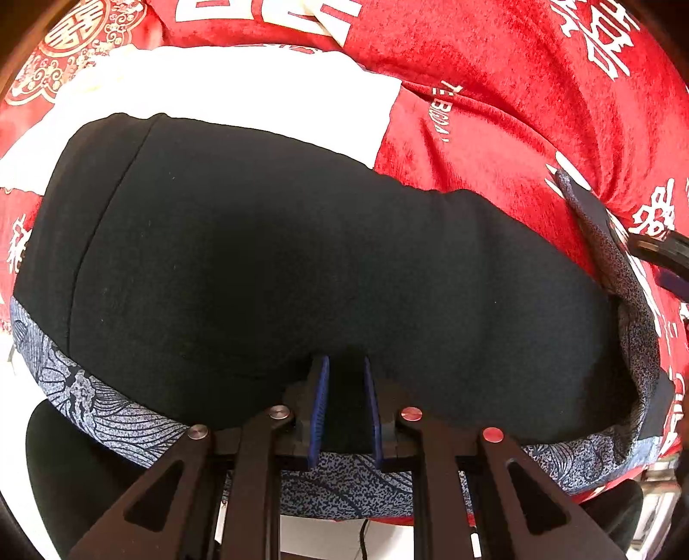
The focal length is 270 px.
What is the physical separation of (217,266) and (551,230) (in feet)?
0.879

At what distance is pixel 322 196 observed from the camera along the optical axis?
0.121 m

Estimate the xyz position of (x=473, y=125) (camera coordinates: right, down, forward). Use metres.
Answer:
(0.181, -0.236, 0.291)

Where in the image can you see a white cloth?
[237,95]

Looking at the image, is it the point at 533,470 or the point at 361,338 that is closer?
the point at 533,470

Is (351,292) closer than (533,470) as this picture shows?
No

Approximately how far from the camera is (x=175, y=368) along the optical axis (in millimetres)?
97

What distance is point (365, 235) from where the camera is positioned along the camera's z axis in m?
0.125

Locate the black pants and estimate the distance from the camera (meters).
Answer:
(259, 259), 0.108 meters

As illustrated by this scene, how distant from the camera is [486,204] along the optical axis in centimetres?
15.3

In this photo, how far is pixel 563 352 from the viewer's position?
0.401 feet

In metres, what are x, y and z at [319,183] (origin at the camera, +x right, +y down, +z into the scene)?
(-0.013, -0.053, 0.122)

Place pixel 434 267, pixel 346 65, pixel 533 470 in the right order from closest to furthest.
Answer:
pixel 533 470
pixel 434 267
pixel 346 65

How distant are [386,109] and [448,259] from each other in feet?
0.572

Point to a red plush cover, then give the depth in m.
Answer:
(517, 108), 0.261 m

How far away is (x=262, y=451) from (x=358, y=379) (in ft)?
0.198

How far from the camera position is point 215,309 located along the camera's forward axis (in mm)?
103

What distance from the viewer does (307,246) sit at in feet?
0.374

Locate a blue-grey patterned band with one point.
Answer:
[108, 409]

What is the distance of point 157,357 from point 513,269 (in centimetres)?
19.2

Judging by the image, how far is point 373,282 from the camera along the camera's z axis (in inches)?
4.86
